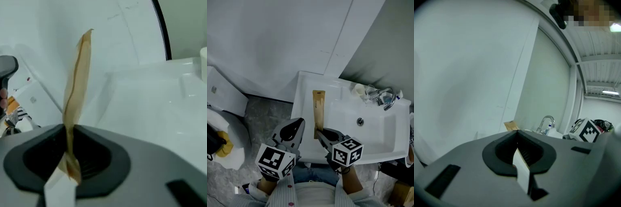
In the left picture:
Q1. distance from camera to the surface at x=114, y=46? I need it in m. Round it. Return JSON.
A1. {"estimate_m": 0.32}

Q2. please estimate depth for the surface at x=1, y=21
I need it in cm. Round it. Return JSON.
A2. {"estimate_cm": 37}

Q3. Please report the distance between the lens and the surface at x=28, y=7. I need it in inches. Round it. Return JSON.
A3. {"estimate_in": 10}

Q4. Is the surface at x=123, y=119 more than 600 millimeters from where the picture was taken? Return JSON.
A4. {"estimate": false}

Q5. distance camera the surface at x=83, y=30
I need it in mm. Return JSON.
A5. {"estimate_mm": 306}

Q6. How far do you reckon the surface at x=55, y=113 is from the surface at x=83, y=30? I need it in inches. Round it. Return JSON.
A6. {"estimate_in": 36}

